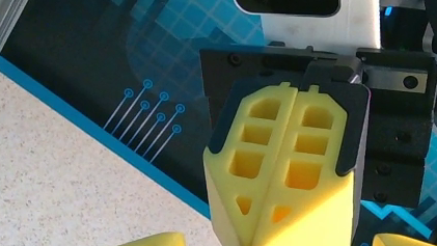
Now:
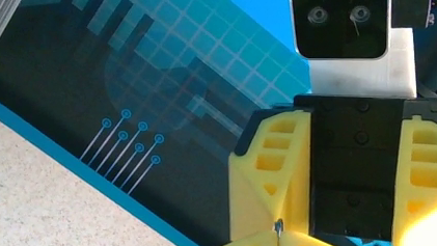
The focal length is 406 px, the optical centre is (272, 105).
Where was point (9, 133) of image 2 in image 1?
[36, 102]
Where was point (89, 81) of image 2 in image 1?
[112, 51]
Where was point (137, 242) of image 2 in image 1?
[161, 207]
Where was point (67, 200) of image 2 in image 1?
[94, 167]
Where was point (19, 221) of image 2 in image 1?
[50, 185]
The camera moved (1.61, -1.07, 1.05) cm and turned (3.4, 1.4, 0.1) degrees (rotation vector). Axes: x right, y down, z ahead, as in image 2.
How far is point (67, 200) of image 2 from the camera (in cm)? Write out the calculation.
Match in image 1: (94, 167)
Lens distortion: small
Corrected for the turn = (94, 167) rotated by (-3.4, -1.4, -0.1) degrees = (80, 193)
Disparity in x = 80 - 67 = 13 px
Pixels from centre = 80 - 272 = -192 px
Depth = (focal length × move right - pixels from centre × move ahead) / disparity = (406 × 1.61 - (-192) × 1.05) / 13 = (653.66 - (-201.6)) / 13 = 855.26 / 13 = 65.8 cm
